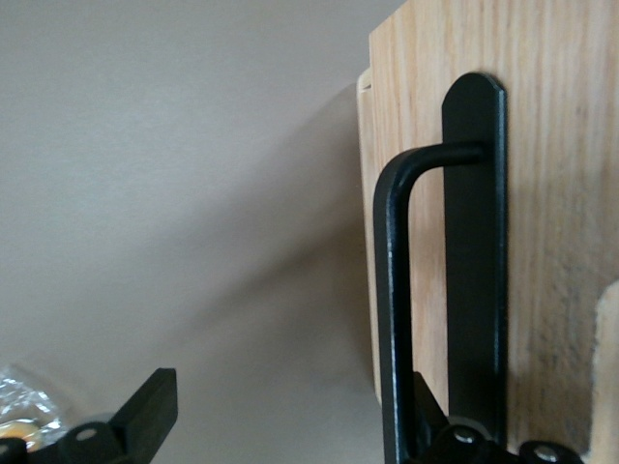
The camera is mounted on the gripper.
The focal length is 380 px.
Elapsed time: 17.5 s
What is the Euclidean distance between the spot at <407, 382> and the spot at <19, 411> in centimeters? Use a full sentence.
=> The spot at <407, 382> and the spot at <19, 411> sit about 38.4 cm from each other.
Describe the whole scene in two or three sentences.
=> A black handle on a long backplate is mounted on a light wooden panel, with dark gripper parts near its lower end. Behind it is a plain greyish surface with a soft shadow across it. At the lower left, another dark gripper part sits in front of something shiny and clear, like crinkled plastic wrap.
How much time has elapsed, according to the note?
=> The elapsed time is 17.5 seconds.
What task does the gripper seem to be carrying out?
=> Grasping a handle, perhaps to open a door
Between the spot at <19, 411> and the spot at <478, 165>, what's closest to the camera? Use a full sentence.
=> Of the spot at <19, 411> and the spot at <478, 165>, the camera is closer to the spot at <478, 165>.
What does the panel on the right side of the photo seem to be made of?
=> Light-coloured wood
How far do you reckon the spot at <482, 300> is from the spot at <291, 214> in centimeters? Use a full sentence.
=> As the crow flies, the spot at <482, 300> to the spot at <291, 214> is 24.9 cm.
